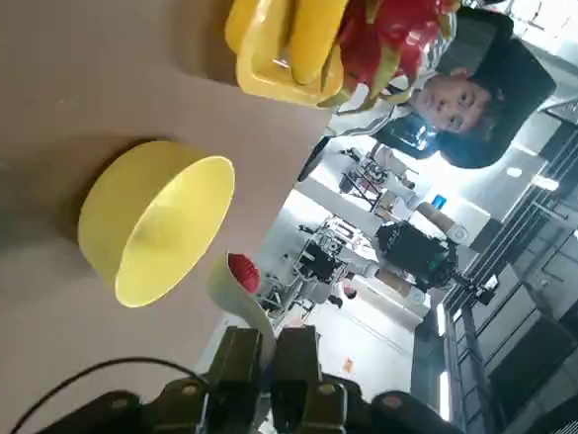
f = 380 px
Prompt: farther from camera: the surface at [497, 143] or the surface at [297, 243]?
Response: The surface at [297, 243].

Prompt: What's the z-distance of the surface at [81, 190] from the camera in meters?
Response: Approximately 0.23 meters.

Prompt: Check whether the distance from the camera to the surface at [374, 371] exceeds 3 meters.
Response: Yes.

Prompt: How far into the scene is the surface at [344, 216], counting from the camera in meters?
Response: Approximately 2.30 meters.

